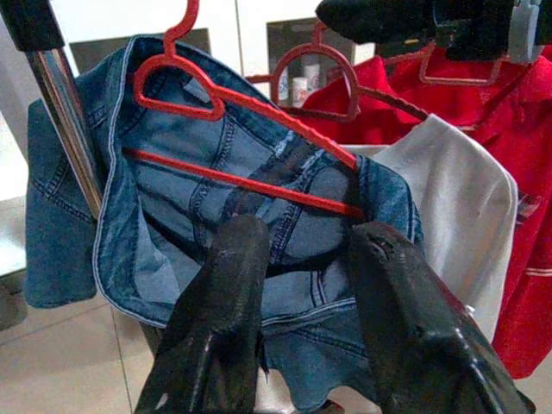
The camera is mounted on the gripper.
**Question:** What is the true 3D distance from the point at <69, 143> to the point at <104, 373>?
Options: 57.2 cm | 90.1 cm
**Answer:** 90.1 cm

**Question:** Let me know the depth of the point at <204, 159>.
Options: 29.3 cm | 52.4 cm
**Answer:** 29.3 cm

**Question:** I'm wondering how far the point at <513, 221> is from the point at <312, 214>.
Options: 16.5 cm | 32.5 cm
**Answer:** 16.5 cm

